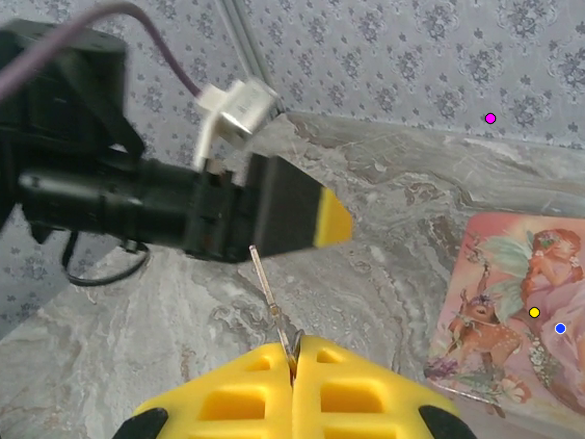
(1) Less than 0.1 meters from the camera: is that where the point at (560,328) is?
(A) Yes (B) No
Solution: B
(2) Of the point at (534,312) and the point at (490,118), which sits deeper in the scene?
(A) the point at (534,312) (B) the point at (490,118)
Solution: B
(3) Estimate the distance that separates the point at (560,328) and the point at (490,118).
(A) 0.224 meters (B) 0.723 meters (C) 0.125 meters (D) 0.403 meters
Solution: D
